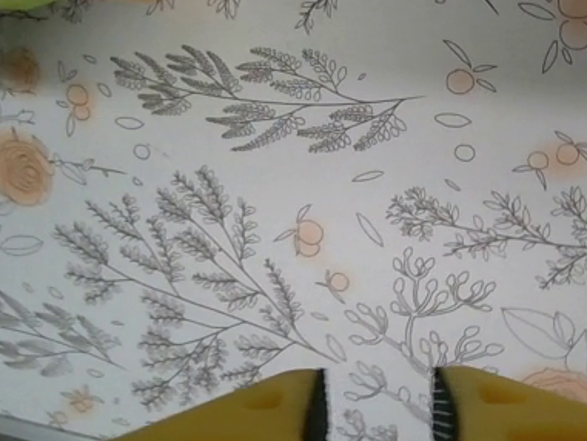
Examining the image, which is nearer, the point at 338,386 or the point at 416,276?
the point at 416,276

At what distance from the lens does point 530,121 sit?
17.7cm

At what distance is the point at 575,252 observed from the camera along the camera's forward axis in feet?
0.603

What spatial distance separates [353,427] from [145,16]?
167mm

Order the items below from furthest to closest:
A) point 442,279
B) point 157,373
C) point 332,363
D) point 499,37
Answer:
point 157,373 > point 332,363 > point 442,279 > point 499,37

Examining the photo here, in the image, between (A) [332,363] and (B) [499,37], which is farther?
(A) [332,363]

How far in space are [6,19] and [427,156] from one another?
164mm

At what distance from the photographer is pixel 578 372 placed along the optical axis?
7.67 inches

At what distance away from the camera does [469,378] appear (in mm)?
85

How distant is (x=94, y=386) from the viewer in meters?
0.268

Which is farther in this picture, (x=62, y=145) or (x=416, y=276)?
(x=62, y=145)

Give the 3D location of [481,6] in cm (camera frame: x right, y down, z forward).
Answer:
(5.7, -6.5, 17.3)

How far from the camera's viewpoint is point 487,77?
178mm

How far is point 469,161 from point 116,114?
5.06 inches

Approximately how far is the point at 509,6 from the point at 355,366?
0.135 metres

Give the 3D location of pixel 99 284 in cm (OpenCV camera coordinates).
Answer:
(-7.6, 2.5, 25.2)

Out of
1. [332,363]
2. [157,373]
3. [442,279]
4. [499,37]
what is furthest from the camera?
[157,373]

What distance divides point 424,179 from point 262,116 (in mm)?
59

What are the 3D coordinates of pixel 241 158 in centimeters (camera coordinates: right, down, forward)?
(-1.8, -2.2, 21.5)

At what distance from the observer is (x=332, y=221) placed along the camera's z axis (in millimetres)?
210

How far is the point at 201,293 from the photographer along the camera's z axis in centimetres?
23.7

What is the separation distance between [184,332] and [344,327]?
0.214ft

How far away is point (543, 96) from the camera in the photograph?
174 mm
